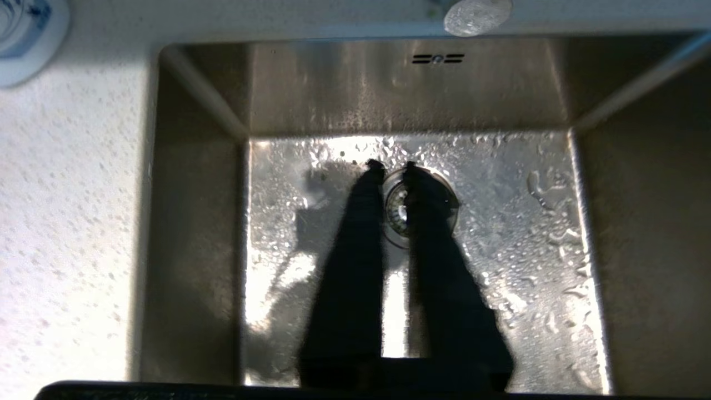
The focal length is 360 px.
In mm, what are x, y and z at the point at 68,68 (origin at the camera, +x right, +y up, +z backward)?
(-241, 116, -301)

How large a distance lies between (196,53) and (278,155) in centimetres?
20.6

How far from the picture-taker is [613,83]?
0.41 meters

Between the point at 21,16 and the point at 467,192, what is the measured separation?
484 millimetres

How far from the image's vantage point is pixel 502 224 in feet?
1.66

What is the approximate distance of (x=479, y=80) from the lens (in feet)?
1.28

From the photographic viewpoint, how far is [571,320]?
1.578 ft

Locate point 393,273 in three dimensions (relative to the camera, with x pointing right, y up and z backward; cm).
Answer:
(4.9, -8.7, -48.0)

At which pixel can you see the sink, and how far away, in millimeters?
(311,94), 405 millimeters

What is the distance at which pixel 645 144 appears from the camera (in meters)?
0.41

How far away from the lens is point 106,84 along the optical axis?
302 millimetres

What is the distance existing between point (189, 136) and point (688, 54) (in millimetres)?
494

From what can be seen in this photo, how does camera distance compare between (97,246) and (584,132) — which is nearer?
(97,246)

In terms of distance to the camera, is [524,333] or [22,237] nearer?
[22,237]

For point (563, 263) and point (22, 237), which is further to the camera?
point (563, 263)

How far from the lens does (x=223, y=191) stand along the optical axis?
17.64 inches

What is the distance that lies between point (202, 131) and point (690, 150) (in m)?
0.50

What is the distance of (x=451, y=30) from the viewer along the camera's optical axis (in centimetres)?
32.4
